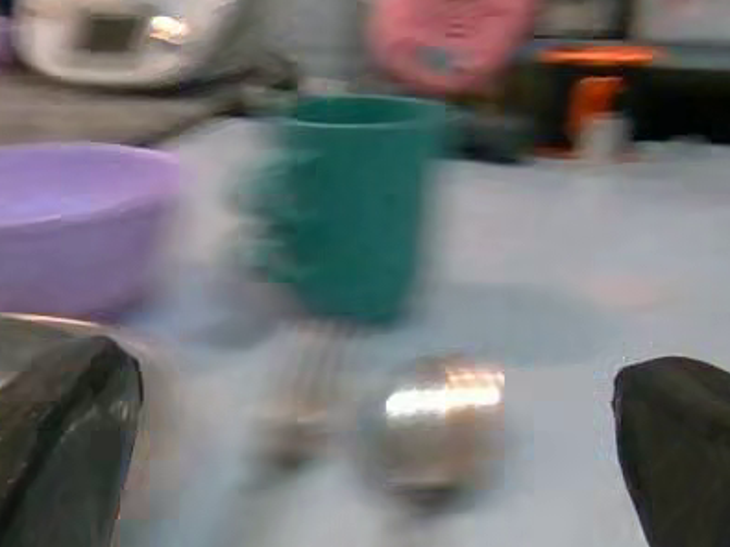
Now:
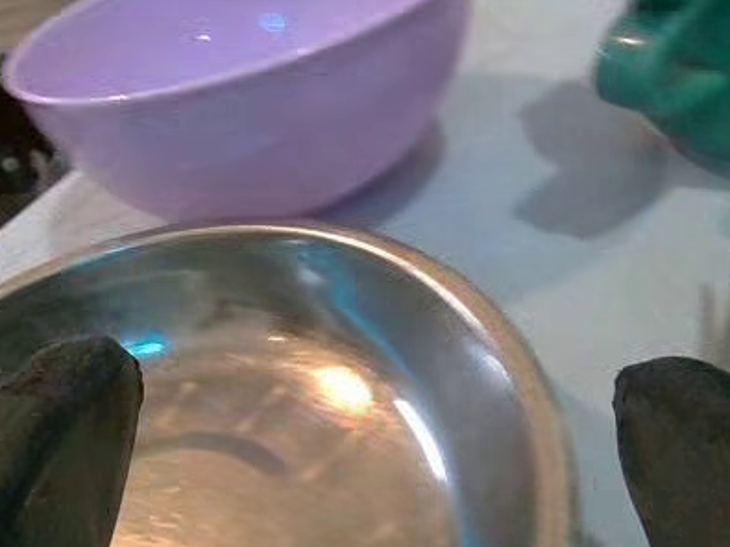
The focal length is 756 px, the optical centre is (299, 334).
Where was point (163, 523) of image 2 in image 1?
out of view
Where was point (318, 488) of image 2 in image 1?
hidden
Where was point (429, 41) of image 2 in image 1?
[151, 224]
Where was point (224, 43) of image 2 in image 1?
[24, 209]
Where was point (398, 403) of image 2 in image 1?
hidden
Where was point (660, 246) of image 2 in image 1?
[273, 355]
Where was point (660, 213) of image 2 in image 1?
[278, 339]
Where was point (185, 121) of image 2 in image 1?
out of view
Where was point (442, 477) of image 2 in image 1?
hidden
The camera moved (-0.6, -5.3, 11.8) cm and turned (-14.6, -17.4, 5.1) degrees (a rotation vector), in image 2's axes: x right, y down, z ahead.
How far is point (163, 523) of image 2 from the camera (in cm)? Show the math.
Same point in image 1: out of view, so can't triangulate
Depth: about 15.3 cm
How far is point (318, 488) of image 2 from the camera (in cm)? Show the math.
Same point in image 1: hidden, so can't triangulate
Depth: about 14.8 cm
